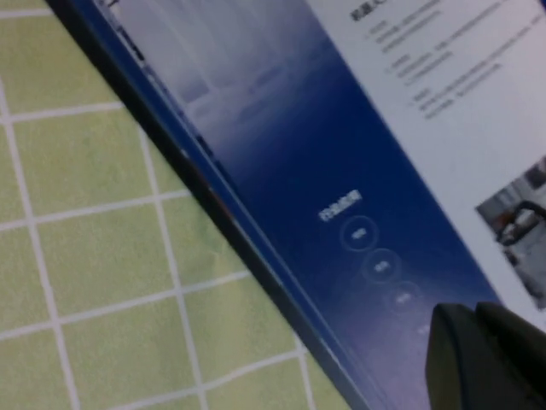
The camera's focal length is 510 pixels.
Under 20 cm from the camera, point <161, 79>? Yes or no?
no
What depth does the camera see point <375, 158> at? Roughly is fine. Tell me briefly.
28 cm or so.
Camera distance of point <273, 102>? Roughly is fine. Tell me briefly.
About 27 cm.
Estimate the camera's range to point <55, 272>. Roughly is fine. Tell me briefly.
Roughly 24 cm from the viewpoint.
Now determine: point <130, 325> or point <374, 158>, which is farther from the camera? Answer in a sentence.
I'd go with point <374, 158>.
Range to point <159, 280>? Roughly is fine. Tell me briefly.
Around 25 cm.
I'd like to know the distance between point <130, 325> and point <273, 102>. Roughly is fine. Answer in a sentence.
It's about 13 cm.
